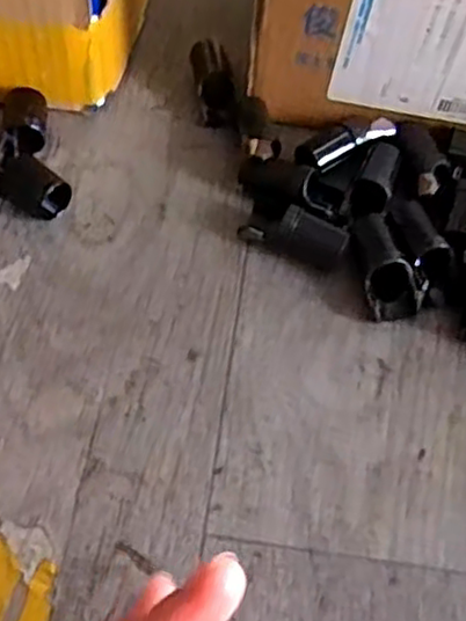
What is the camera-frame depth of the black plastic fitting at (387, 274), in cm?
36.7
